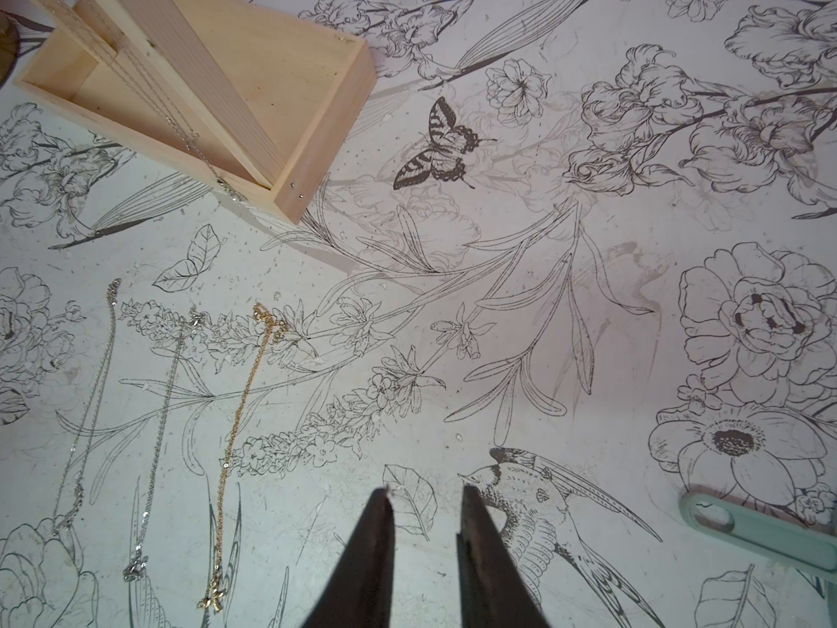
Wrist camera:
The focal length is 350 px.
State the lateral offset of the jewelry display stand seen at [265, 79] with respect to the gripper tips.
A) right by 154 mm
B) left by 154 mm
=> B) left by 154 mm
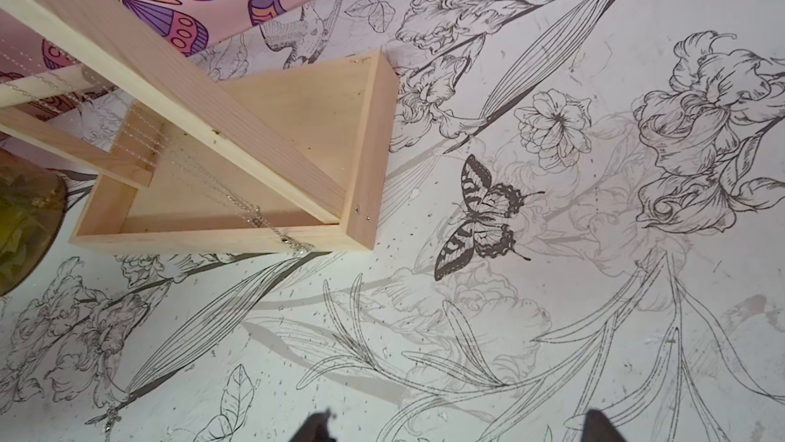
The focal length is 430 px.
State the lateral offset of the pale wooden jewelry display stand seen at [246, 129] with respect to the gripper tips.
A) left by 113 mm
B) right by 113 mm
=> A) left by 113 mm
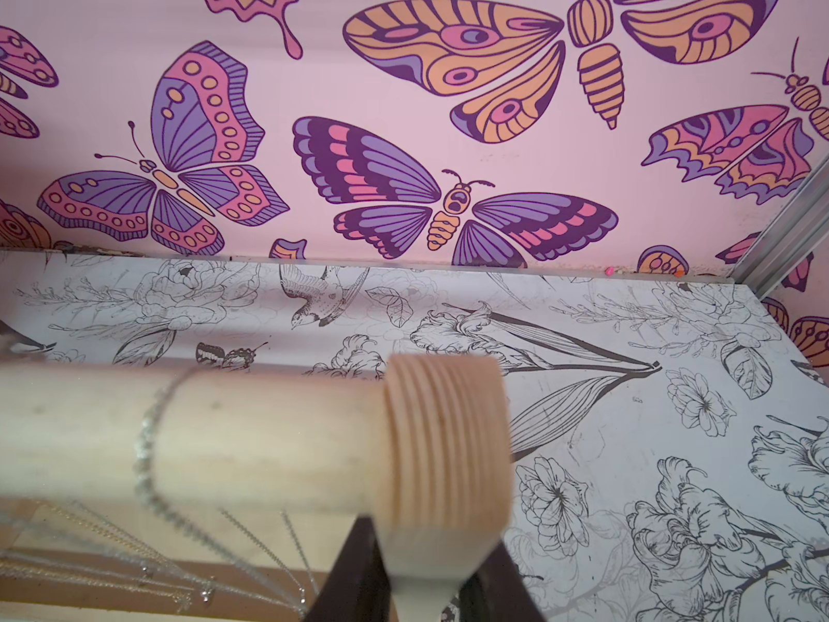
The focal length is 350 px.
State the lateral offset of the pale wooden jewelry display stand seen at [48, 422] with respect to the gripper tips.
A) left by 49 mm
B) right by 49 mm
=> A) left by 49 mm
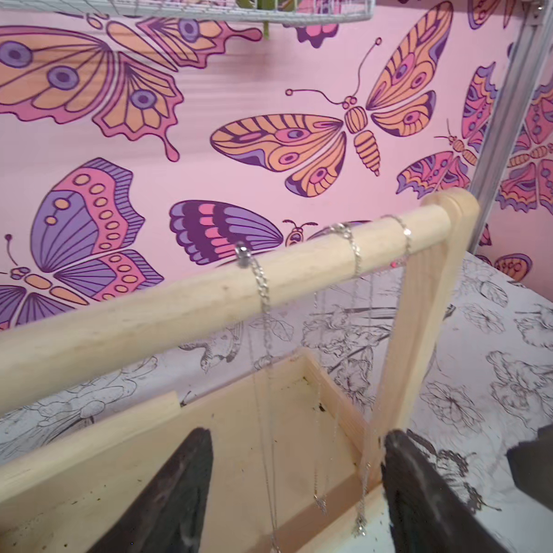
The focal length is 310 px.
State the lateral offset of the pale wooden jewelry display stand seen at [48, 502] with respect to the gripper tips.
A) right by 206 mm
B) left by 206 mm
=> B) left by 206 mm
